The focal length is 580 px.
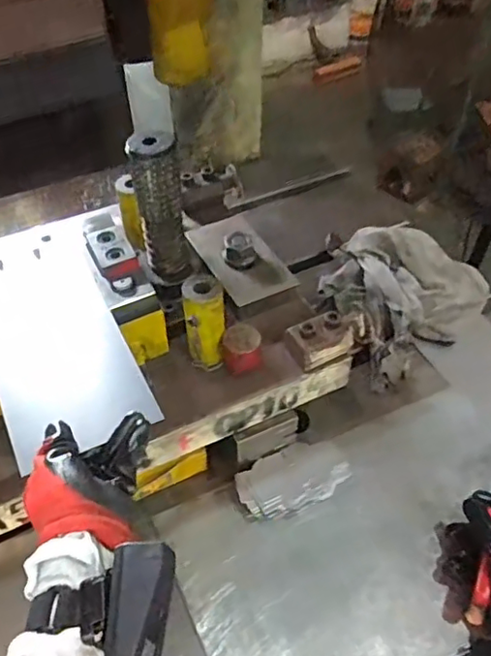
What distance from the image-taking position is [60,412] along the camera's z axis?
19.14 inches

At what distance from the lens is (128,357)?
1.727ft

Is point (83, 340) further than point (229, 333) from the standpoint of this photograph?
No

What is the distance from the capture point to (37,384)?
509 mm

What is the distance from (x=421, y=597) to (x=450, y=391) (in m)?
0.28

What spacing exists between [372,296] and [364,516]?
329 mm

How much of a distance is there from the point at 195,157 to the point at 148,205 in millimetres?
563

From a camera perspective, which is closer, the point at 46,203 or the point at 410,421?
the point at 410,421

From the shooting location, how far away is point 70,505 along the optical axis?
0.37 metres

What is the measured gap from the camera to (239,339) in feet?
1.96

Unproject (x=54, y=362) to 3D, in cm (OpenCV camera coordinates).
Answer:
(-17.5, 3.2, 52.9)

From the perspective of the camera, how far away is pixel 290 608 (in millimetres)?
577

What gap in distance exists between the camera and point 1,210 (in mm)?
1440

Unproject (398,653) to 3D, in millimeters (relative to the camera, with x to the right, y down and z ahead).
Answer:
(148, 315, 549)

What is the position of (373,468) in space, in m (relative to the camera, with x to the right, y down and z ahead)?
(0.149, 0.165, 0.676)

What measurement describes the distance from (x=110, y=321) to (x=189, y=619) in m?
0.31

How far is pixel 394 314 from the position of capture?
0.82 meters

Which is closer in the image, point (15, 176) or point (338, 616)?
point (338, 616)

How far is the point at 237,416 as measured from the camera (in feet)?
1.98

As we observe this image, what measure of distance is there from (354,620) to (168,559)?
32.5 centimetres

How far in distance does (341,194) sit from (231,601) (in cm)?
81.6

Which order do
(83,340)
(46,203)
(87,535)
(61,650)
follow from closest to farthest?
(61,650)
(87,535)
(83,340)
(46,203)

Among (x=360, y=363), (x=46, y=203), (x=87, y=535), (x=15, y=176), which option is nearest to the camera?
(x=87, y=535)
